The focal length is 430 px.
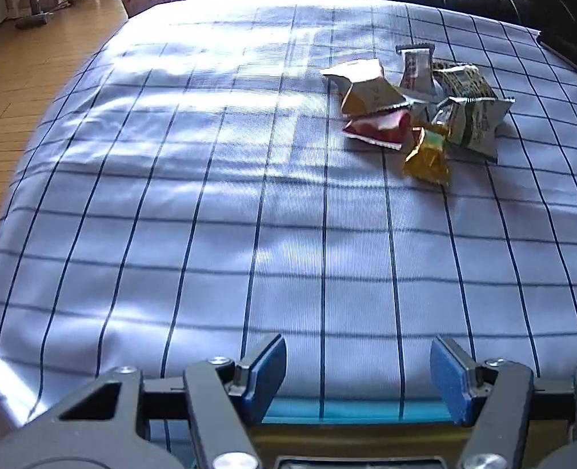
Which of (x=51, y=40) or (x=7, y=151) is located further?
(x=51, y=40)

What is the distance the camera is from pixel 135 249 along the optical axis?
25.7 cm

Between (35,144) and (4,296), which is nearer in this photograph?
(4,296)

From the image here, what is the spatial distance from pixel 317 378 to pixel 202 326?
0.222ft

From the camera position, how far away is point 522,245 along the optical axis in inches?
10.08

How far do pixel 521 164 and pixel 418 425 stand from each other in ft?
0.73

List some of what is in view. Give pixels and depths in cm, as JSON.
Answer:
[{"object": "checked tablecloth", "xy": [237, 205], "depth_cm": 27.5}, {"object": "yellow packet", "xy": [427, 155], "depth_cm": 28.3}]

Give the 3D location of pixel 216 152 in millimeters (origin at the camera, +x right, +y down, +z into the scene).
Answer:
(-53, -59, 304)

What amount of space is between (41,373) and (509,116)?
409 mm

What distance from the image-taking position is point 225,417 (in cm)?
7.7

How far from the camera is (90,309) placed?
0.768ft

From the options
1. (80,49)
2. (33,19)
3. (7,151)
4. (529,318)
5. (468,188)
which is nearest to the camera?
(529,318)

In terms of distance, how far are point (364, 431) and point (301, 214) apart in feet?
0.45

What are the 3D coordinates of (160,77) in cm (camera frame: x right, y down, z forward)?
(-12.1, -14.1, 36.0)

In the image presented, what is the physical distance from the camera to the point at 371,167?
295 mm

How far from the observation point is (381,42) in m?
0.39

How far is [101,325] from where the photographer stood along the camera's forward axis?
22.5 cm

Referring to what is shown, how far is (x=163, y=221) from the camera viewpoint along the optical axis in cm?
26.9
